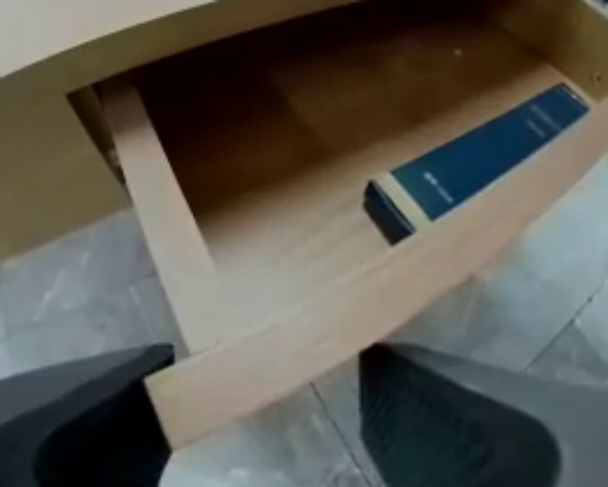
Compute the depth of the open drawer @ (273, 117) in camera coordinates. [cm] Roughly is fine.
15 centimeters
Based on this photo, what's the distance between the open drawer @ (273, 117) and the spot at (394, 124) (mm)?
71 millimeters
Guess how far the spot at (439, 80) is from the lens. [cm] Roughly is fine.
18 centimeters
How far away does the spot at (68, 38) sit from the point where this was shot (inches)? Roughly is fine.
3 inches
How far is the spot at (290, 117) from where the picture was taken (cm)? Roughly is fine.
15 centimeters
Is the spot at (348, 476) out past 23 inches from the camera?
nope
